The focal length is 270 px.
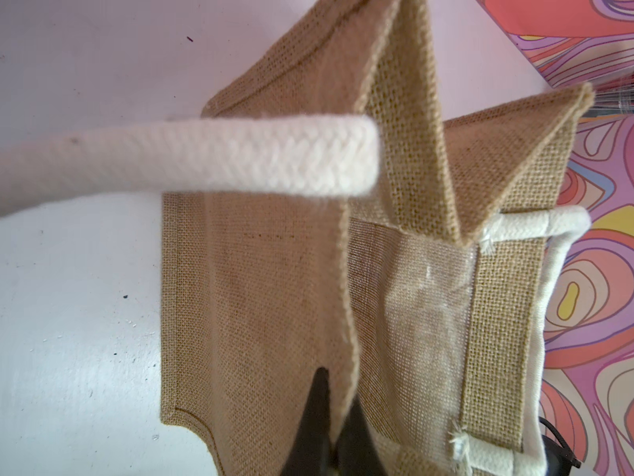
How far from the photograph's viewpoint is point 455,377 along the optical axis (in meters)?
0.17

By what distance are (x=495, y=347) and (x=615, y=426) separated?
75.1cm

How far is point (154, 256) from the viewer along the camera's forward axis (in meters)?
0.23

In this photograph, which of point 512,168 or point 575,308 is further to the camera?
point 575,308

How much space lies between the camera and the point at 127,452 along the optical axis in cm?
23.5

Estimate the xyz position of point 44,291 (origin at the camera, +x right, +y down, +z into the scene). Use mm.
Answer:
(-200, 37, 204)

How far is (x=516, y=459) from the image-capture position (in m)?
0.14

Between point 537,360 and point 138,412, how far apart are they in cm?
30.3

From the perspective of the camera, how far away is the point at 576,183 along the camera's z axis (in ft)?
2.14

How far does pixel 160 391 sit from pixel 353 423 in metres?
0.24

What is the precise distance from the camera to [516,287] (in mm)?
148

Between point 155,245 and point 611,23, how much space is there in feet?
2.80

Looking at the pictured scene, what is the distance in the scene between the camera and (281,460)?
0.377 feet

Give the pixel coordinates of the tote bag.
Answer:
(260, 288)

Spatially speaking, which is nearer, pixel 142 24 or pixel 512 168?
pixel 512 168

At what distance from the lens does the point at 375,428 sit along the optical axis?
0.20 meters

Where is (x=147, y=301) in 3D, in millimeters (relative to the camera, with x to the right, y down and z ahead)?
(-145, 51, 235)

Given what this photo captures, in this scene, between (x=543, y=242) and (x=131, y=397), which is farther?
(x=131, y=397)
